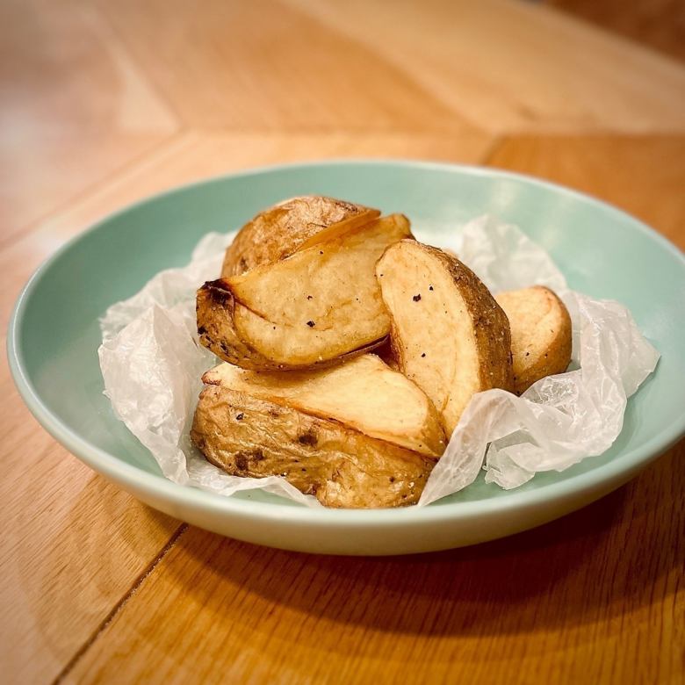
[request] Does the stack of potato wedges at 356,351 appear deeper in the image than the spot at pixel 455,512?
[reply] yes
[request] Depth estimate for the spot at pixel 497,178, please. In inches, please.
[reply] roughly 19.0 in
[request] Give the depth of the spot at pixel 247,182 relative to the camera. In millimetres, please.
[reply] roughly 490 mm
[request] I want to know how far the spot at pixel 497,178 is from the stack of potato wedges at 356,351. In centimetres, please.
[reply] roughly 15.9 cm
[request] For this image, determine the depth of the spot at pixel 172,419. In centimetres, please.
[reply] roughly 36.4 cm
